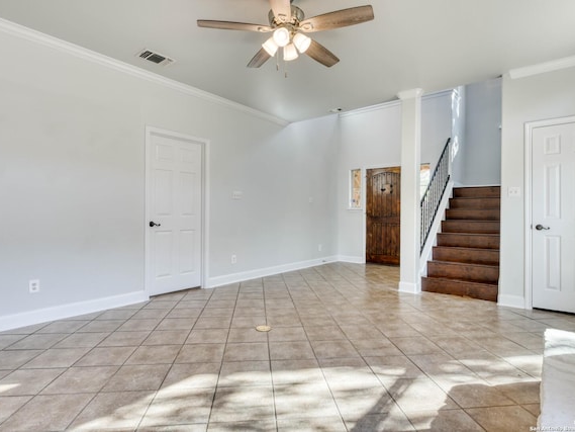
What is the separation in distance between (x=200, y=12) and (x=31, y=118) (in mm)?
1832

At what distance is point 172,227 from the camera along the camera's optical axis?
4.13m

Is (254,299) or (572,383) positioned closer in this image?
(572,383)

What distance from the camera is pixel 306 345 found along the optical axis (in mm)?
2538

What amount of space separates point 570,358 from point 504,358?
126 centimetres

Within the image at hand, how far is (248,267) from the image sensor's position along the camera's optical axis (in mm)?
5031

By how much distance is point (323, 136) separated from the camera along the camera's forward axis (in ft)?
21.8

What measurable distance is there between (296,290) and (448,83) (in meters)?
3.28

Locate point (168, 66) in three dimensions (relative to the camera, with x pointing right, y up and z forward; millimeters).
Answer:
(-1320, 1657, 3546)

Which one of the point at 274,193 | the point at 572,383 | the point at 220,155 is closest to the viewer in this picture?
the point at 572,383

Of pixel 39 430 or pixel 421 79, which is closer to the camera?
pixel 39 430

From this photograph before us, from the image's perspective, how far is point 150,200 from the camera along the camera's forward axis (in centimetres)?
386

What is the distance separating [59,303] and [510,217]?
4.88m

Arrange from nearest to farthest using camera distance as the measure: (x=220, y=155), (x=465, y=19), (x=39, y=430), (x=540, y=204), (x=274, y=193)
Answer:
(x=39, y=430)
(x=465, y=19)
(x=540, y=204)
(x=220, y=155)
(x=274, y=193)

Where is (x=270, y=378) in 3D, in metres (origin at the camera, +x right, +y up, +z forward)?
(-0.11, -1.03, 2.01)

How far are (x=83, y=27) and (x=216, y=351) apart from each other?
3.01 metres

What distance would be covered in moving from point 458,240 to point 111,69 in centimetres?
496

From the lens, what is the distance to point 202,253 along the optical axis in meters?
4.47

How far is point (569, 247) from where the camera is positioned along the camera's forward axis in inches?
129

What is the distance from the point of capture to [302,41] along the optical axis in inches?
95.1

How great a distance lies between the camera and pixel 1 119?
2.79 meters

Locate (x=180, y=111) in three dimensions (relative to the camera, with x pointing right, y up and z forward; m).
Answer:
(-1.38, 1.34, 4.12)

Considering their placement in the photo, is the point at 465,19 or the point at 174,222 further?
the point at 174,222
